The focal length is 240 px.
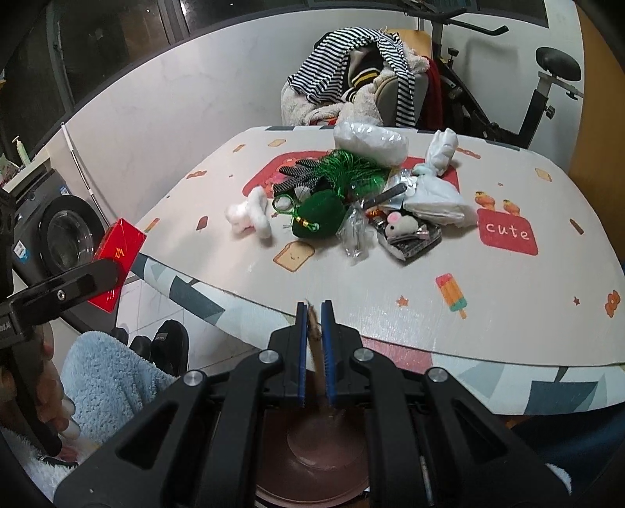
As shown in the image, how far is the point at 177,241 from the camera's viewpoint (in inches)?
14.83

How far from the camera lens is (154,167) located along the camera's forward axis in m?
1.002

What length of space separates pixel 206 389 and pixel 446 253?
269mm

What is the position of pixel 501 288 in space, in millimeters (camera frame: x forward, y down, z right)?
(198, 41, 204)

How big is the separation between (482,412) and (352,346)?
0.056 metres

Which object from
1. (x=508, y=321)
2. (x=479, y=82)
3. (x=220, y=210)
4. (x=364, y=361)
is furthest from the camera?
(x=479, y=82)

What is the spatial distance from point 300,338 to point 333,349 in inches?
0.59

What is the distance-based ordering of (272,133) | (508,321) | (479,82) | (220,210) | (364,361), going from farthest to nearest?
(479,82) → (272,133) → (220,210) → (508,321) → (364,361)

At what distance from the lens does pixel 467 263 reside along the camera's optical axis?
231mm

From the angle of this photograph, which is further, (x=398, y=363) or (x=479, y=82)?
(x=479, y=82)

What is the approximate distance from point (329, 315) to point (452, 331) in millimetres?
152

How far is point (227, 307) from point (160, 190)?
3.850 feet

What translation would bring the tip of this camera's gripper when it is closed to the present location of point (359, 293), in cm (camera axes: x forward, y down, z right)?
(11.2, 0.7, 4.6)

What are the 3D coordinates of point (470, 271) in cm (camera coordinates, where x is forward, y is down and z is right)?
(22.3, 2.3, 17.4)

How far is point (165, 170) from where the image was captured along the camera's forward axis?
3.416ft

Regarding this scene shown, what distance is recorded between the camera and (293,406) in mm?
65

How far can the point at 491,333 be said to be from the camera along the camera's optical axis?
17.2 cm

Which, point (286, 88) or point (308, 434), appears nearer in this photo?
point (308, 434)

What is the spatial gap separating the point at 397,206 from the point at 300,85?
2.915 feet

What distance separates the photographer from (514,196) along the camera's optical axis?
0.286 meters

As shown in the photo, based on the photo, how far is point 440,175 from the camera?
13.62 inches

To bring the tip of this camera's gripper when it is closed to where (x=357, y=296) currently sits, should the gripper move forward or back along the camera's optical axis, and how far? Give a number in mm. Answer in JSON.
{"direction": "forward", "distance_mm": 110}

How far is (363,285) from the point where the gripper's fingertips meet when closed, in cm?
12.7

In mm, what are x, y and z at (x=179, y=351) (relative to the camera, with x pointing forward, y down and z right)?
(724, 366, -485)

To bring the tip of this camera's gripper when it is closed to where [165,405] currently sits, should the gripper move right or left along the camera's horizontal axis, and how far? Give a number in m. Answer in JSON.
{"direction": "left", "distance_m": 0.045}

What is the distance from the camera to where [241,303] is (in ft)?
0.865

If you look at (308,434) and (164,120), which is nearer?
(308,434)
